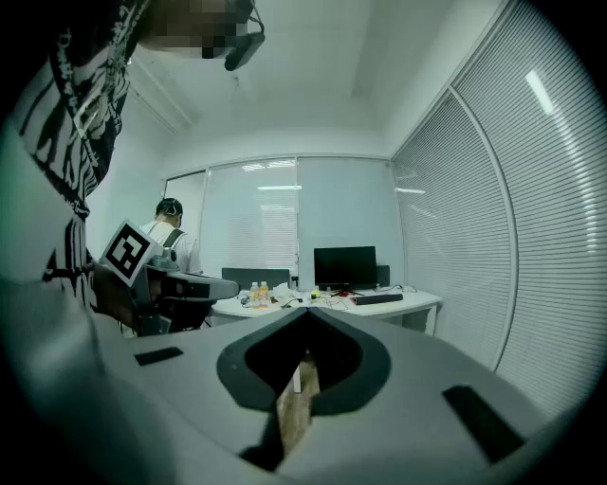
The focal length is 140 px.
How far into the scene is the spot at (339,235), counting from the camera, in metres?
1.42 m
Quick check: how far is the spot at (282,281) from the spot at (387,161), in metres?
1.77 m
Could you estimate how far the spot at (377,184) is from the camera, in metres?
1.39 m
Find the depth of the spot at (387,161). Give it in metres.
1.39 m
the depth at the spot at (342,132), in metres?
1.48 m
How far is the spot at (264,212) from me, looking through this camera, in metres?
1.56 m
